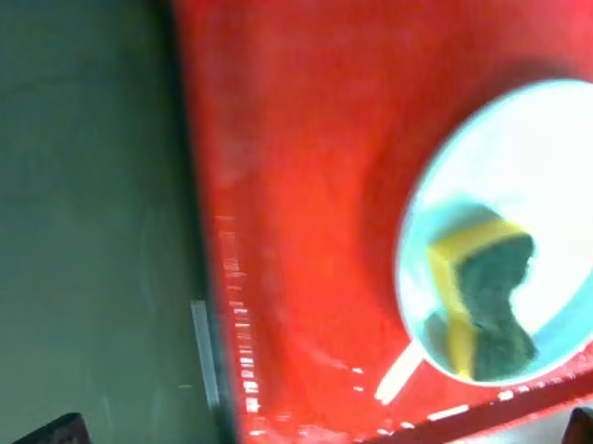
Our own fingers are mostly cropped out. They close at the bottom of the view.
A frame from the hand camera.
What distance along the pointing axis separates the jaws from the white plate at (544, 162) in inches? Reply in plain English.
Roughly 8.5in ahead of the tips.

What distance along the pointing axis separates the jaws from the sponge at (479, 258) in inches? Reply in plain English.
Roughly 6.7in ahead of the tips.

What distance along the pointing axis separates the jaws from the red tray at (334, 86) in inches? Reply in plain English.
Roughly 6.9in ahead of the tips.

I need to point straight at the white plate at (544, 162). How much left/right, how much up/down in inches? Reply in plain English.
5.0in to the right and 0.1in up in the end effector's frame.

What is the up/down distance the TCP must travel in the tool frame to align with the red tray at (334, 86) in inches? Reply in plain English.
Around 1.9in up, I think.

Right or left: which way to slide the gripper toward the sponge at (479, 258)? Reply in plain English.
That's right.

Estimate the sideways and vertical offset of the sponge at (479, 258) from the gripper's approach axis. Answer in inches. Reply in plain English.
To line the gripper up with the sponge at (479, 258) in its own frame, it should move 3.2in to the right and 1.6in down.

